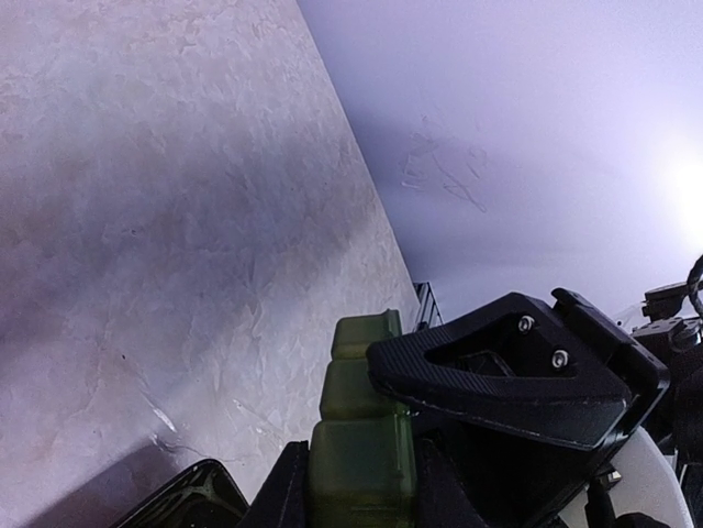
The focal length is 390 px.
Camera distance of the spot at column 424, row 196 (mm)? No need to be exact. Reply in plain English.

Seen from the camera, the spot at column 424, row 196 lies at a depth of 673 mm.

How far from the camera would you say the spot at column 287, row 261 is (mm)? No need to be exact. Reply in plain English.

The distance between the camera and the spot at column 287, row 261 comes out to 338 mm.

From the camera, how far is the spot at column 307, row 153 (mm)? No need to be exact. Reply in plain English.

Along the camera's viewing axis, the spot at column 307, row 153 is 422 mm out.

